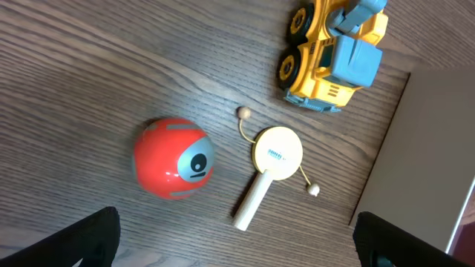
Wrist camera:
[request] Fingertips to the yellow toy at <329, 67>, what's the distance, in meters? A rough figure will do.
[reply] 0.13 meters
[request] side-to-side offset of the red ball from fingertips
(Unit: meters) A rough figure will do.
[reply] left: 0.04 meters
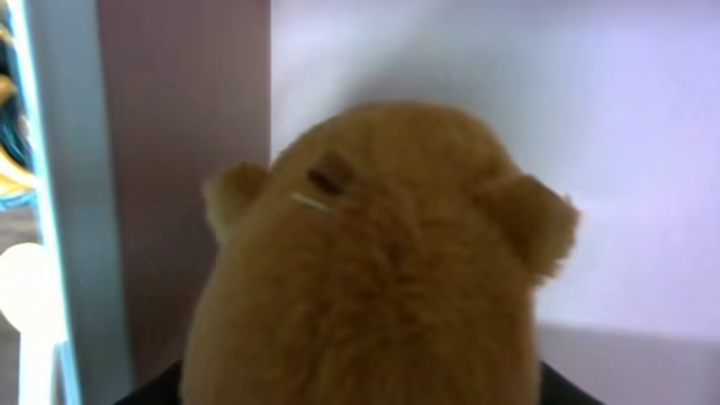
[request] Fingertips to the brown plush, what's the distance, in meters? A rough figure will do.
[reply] 0.04 meters
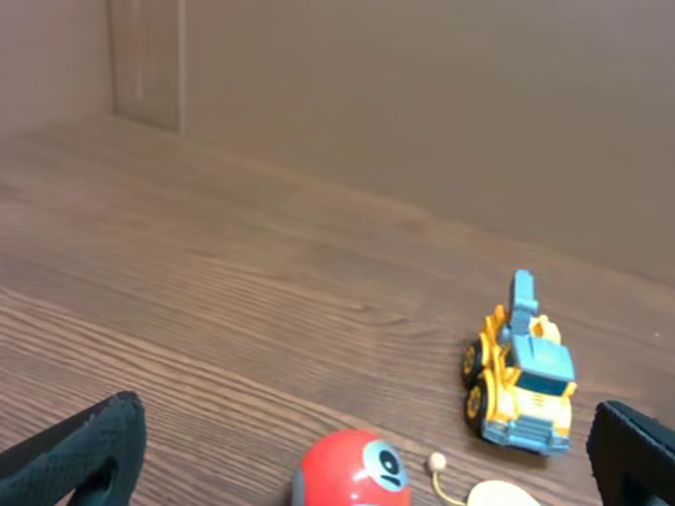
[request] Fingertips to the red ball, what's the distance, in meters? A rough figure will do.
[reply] 0.13 meters
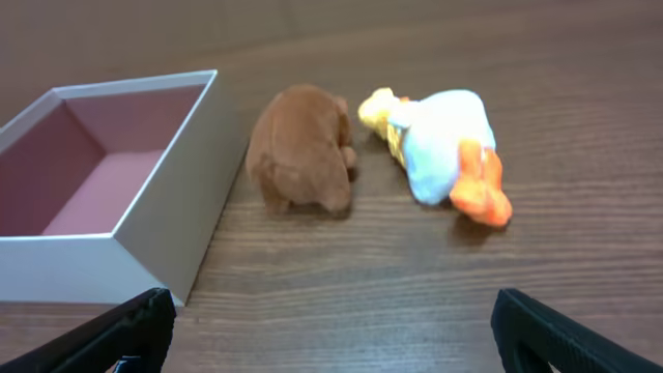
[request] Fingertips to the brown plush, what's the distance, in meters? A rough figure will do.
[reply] 0.17 meters
